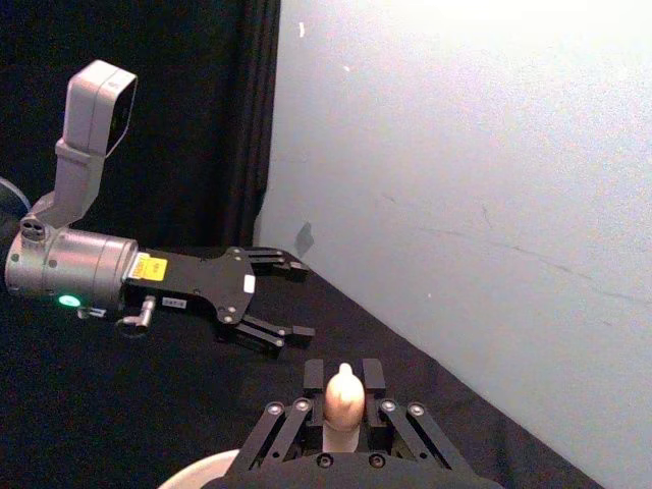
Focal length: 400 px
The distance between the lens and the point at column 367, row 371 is 15 cm.
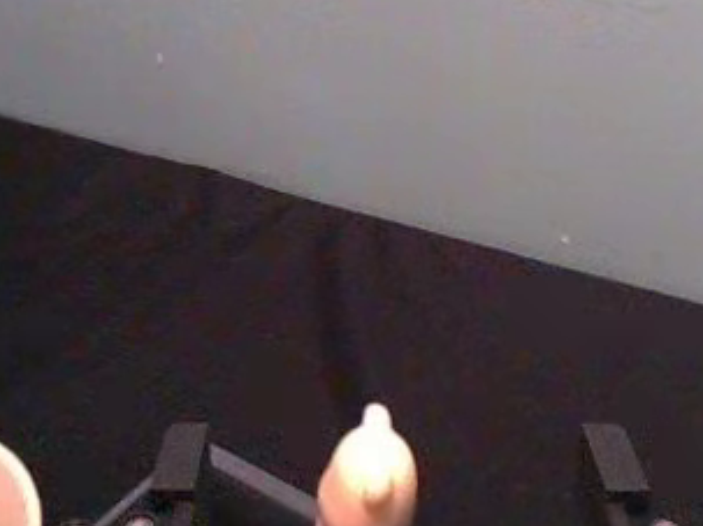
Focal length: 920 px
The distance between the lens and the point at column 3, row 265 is 55 cm.
